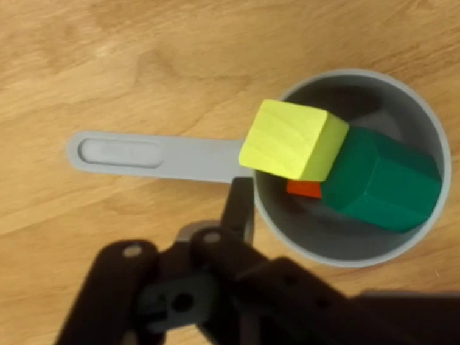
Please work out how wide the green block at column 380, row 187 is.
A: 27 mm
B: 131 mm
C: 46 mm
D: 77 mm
C
